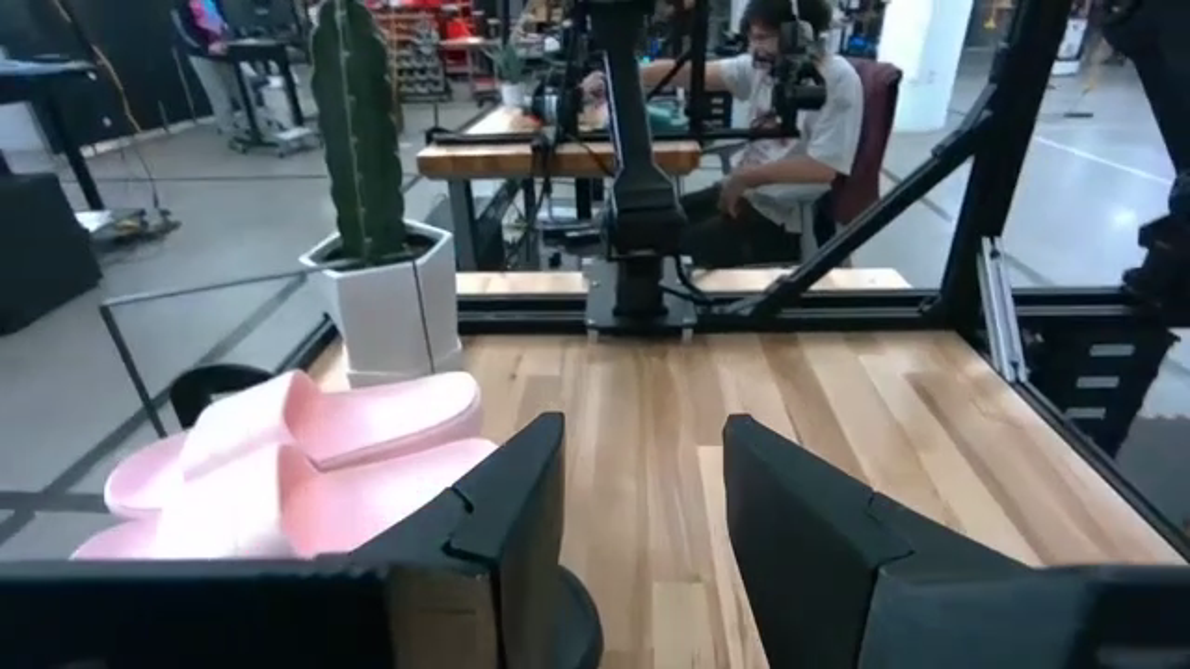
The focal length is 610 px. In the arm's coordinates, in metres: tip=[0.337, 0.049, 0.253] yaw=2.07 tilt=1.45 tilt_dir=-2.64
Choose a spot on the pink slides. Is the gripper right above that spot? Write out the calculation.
Pink slides: pixel (300, 467)
Where the gripper would land: below the picture
Offset right in the picture ≈ -0.208 m
Offset up in the picture ≈ 0.215 m
Picture right, in the arm's axes = (cos(yaw), sin(yaw)) = (cos(2.07), sin(2.07)) = (-0.479, 0.878)
Picture up, in the arm's axes = (-sin(yaw), cos(yaw)) = (-0.878, -0.479)
Move = offset right · picture right + offset up · picture up = -0.208 · (-0.479, 0.878) + 0.215 · (-0.878, -0.479) = (-0.089, -0.286) m
Target = tip + move = (0.337, 0.049) + (-0.089, -0.286) = (0.248, -0.237) m
Length of the move = √((-0.089)² + (-0.286)²) = 0.300 m
Lined up (within 0.02 m)? 0.300 ≥ 0.02, so no
